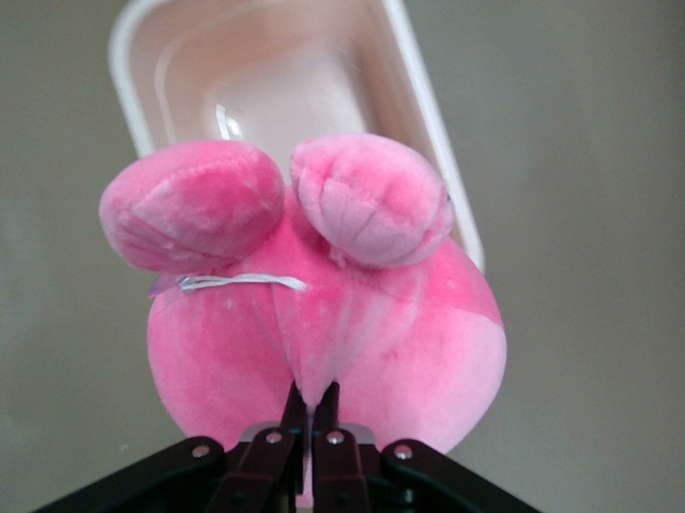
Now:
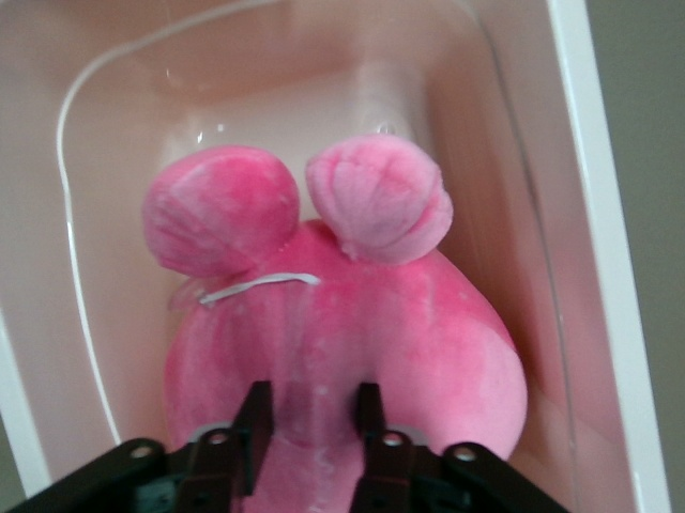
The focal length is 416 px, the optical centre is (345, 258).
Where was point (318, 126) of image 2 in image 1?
[294, 80]
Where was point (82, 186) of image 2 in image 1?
[172, 109]
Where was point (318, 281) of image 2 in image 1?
moved
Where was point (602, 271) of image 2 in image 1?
[418, 94]
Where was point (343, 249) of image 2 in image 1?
moved
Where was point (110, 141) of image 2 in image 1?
[180, 89]
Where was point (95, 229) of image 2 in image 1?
[180, 131]
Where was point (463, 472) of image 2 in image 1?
on the gripper
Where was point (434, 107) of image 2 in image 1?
[360, 60]
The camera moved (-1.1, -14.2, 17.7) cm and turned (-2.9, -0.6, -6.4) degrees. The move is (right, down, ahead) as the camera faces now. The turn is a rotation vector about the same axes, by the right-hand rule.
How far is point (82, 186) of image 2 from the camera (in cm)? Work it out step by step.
In image 1: (172, 109)
Lens distortion: small
Without the rotation = (172, 109) rotated by (2.9, 0.6, 6.4) degrees = (193, 67)
Parallax in y = 67 - 186 = -119 px
Pixels from centre = 67 - 258 = -191 px
Depth = (focal length * move down - pixels from centre * move ahead) / parallax = (416 * (-14.2) - (-191) * 17.7) / (-119) = (-5907.2 - (-3380.7)) / (-119) = -2526.5 / (-119) = 21.2 cm
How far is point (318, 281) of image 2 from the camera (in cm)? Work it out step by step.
In image 1: it moved, so can't triangulate
Depth ≈ 16.4 cm
